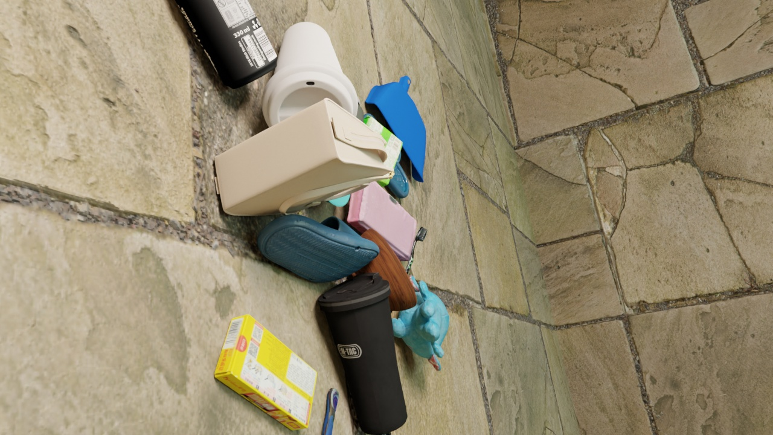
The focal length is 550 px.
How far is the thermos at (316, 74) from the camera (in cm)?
82.7
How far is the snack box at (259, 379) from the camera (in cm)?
65.6
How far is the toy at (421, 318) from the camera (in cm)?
100.2
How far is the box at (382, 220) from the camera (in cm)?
101.2
